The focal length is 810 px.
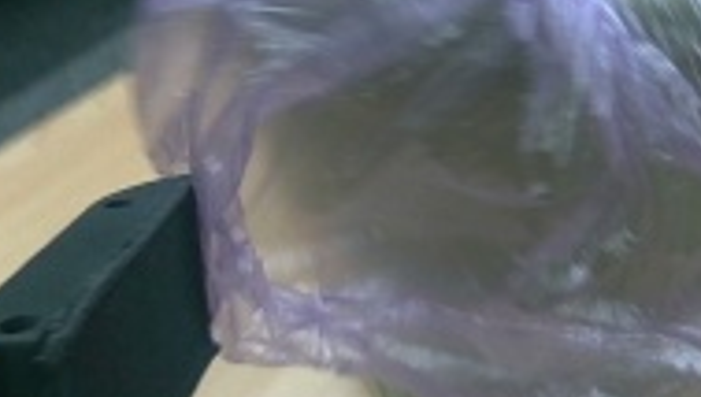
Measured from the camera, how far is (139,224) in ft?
0.30

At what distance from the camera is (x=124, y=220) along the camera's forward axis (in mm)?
92

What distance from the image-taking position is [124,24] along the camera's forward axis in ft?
6.29

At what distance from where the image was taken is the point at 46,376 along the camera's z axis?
6.9 cm

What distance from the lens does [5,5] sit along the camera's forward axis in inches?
81.28

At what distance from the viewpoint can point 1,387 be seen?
2.74 inches
